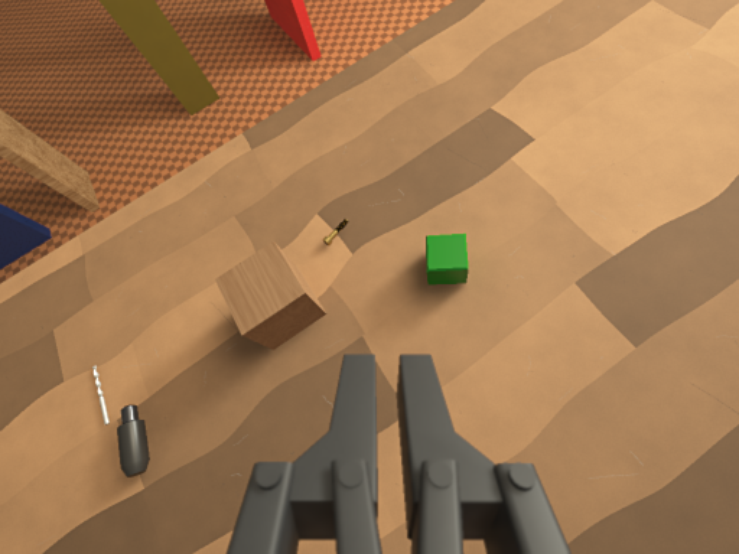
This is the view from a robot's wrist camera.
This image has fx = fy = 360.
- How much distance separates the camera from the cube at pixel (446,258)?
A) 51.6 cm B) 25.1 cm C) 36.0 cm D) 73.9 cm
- B
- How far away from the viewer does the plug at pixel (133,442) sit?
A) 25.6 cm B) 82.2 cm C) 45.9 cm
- A
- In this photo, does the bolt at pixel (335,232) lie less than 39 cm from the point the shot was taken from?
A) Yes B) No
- A
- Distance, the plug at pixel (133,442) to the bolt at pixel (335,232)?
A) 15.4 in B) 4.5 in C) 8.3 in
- C
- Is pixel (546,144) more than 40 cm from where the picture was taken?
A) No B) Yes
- A
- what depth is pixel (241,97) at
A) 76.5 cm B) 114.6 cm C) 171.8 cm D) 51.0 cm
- C
